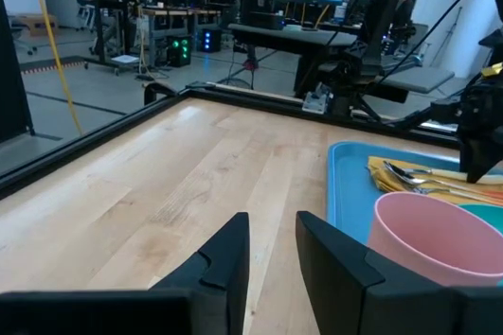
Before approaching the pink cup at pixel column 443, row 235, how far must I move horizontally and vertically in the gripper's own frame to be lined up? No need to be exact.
Move the gripper 14 centimetres right and 7 centimetres down.
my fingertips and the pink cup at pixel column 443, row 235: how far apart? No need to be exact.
It measures 19 centimetres.
